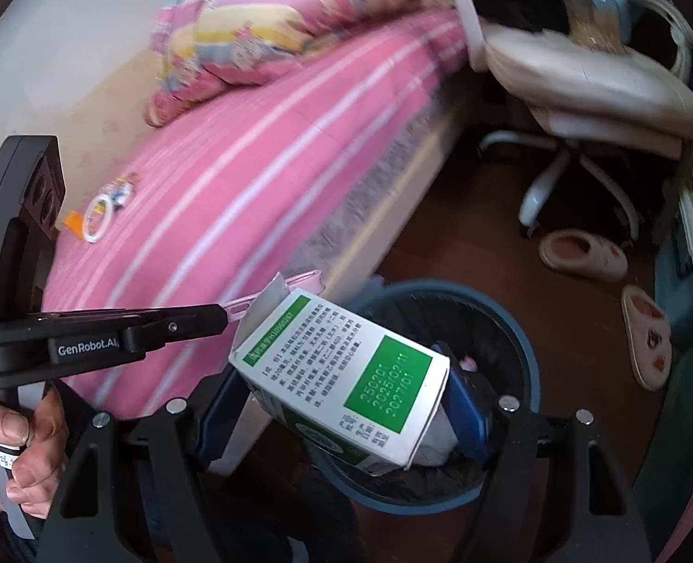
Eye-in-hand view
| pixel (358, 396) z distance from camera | 0.08 m |
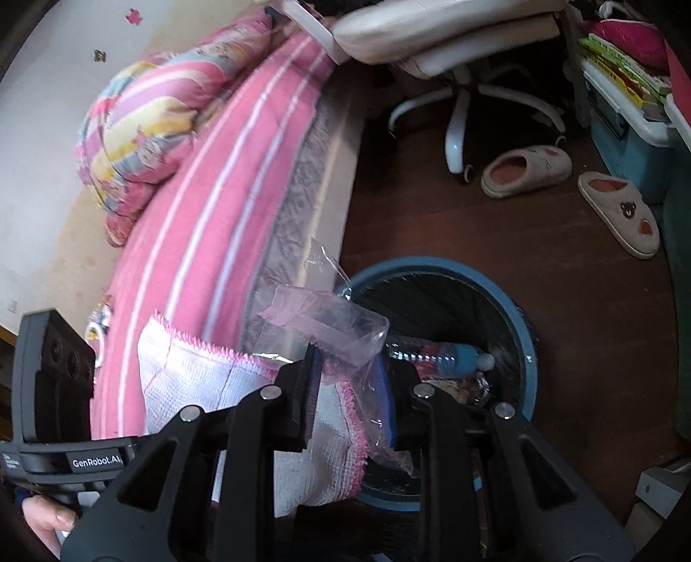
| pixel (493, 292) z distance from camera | 0.22 m |
